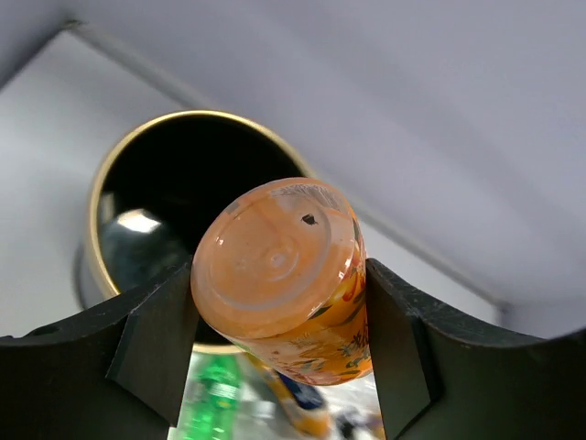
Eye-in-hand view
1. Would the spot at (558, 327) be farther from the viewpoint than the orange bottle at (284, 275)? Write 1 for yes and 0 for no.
1
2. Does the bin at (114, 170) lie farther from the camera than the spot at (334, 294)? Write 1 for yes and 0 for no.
1
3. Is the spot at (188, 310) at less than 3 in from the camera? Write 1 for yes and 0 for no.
0
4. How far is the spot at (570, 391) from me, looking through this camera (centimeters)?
approx. 3.9 cm
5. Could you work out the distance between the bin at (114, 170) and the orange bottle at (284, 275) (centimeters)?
approx. 23.6 cm
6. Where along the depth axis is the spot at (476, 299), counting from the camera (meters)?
approx. 0.941 m
